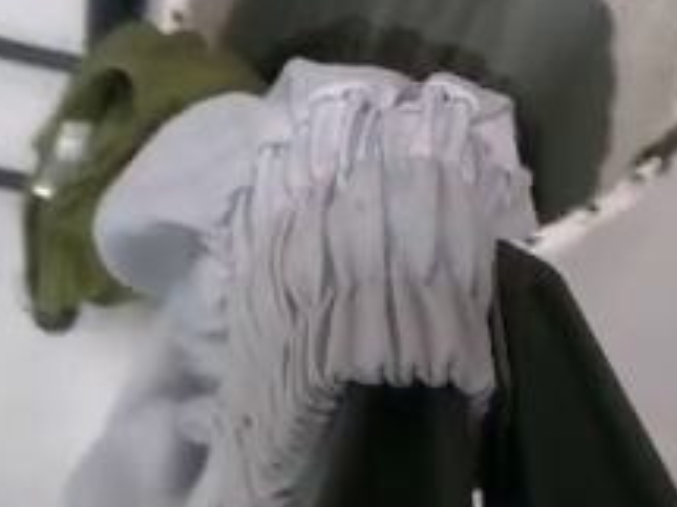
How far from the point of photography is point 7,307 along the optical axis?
3.140ft

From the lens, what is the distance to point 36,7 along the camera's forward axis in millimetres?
1088

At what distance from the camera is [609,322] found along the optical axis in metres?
1.095

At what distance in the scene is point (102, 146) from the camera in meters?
0.542

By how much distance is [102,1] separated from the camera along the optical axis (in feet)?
2.706

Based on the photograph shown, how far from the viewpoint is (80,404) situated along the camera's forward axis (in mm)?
939

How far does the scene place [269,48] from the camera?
910mm

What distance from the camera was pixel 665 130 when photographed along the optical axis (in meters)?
0.608

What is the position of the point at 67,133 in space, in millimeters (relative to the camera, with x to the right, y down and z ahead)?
(-147, -65, 562)

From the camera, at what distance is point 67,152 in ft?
1.867
